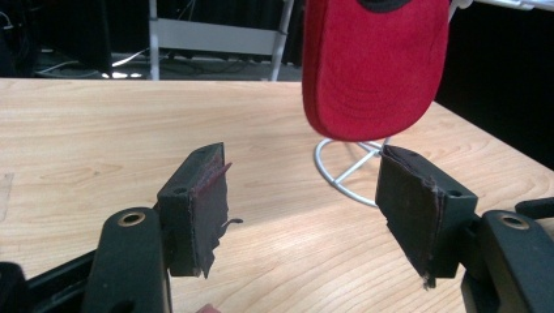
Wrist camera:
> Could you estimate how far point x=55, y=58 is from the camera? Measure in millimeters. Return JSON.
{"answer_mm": 1607}
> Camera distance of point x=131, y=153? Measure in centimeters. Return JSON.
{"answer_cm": 28.7}
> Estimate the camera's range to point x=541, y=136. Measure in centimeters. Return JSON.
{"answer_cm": 101.1}
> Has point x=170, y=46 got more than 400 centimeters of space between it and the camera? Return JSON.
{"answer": false}
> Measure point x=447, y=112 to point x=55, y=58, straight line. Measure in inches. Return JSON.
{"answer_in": 77.7}
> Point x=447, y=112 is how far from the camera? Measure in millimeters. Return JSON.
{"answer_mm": 604}
